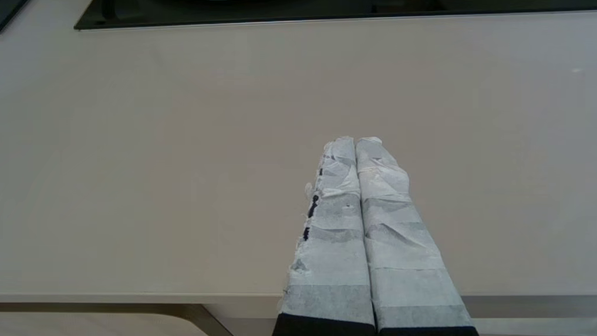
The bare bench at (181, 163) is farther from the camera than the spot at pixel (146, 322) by 0.047 metres.
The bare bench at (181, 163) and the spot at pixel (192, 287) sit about 0.101 metres from each other.
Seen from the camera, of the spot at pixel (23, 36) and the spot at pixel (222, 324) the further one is the spot at pixel (23, 36).
